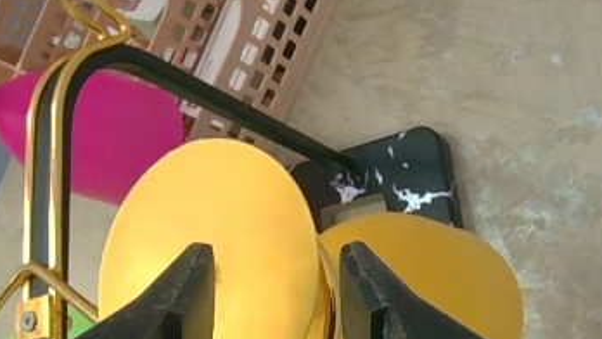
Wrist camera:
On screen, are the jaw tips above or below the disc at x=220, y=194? The jaw tips appear below the disc at x=220, y=194 in the photo.
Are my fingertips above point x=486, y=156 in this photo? No.
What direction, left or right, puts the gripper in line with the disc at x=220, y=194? Compared with the jaws, the disc at x=220, y=194 is off to the left.
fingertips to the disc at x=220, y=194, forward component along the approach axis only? Along the gripper's pointing direction, the disc at x=220, y=194 lies ahead of the fingertips by 3.0 cm.
